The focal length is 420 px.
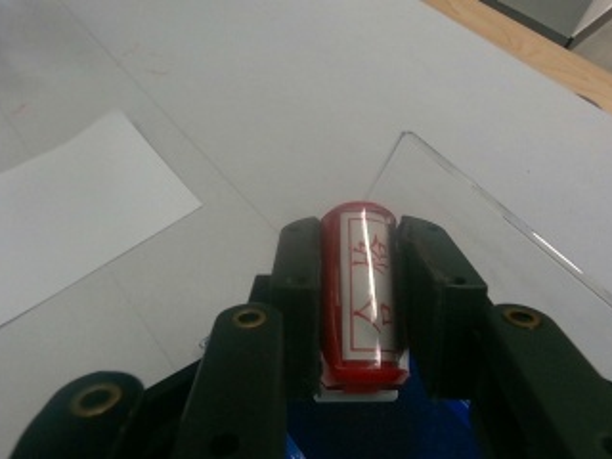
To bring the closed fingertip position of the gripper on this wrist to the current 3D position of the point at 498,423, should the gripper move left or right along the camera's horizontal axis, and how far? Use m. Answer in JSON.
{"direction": "right", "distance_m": 0.018}

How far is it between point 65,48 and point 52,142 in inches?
4.36

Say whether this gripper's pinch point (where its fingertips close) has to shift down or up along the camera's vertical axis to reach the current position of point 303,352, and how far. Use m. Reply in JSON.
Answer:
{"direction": "down", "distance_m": 0.017}

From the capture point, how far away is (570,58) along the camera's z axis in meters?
0.426

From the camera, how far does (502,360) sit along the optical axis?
62 mm

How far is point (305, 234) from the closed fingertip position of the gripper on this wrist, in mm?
17

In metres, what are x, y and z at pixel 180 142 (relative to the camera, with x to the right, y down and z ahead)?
(-0.089, -0.062, 0.300)

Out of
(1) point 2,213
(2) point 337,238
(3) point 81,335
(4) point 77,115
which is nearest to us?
(2) point 337,238

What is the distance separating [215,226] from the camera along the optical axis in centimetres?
26.0

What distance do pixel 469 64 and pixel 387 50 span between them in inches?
3.02

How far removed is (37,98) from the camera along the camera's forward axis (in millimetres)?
318

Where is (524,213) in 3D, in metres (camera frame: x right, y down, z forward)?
(0.151, -0.011, 0.280)

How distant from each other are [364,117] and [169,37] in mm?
192

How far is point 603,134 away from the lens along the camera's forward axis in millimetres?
331

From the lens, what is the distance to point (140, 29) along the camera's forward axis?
0.374 meters

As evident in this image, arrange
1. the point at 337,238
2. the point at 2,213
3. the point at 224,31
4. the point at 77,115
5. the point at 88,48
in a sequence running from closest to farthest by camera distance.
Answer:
1. the point at 337,238
2. the point at 2,213
3. the point at 77,115
4. the point at 88,48
5. the point at 224,31

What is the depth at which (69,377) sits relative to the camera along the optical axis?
0.207 metres

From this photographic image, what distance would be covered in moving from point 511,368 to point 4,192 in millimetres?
304

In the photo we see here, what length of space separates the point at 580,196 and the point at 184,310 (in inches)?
11.04

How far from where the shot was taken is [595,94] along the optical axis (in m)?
0.391

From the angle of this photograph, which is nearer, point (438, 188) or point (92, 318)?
point (92, 318)

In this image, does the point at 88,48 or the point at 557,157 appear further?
the point at 88,48

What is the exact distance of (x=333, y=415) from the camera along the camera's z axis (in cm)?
18.8

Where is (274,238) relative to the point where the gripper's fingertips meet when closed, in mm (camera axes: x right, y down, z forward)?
(-33, -1, 146)

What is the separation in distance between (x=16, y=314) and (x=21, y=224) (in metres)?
0.059

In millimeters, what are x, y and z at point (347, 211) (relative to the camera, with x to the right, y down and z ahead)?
(11, -5, 108)

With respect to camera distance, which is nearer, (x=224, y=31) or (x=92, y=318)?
(x=92, y=318)
